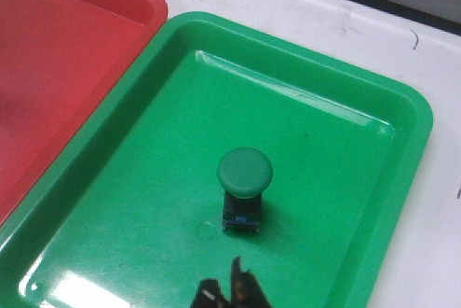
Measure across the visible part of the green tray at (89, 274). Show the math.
True size ≈ 26.3 cm
Edge pixels: (52, 165), (374, 283)
Apparent size = √((374 − 52)² + (283 − 165)²) = 343 px
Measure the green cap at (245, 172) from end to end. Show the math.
True size ≈ 3.7 cm
Edge pixels: (226, 153), (262, 190)
Apparent size = √((262 − 226)² + (190 − 153)²) = 52 px
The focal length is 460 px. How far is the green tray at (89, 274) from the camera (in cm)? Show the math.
Depth = focal length × true size ÷ apparent size = 460 × 26.3 ÷ 343 = 35.3 cm
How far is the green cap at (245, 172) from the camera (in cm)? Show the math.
Depth = focal length × true size ÷ apparent size = 460 × 3.7 ÷ 52 = 32.7 cm
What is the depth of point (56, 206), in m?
0.369
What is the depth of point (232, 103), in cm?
43.3
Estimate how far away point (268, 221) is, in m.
0.374
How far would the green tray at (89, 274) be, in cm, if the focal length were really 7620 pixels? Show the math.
Depth = focal length × true size ÷ apparent size = 7620 × 26.3 ÷ 343 = 584.3 cm
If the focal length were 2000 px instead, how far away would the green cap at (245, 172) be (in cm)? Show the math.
Depth = focal length × true size ÷ apparent size = 2000 × 3.7 ÷ 52 = 142.3 cm
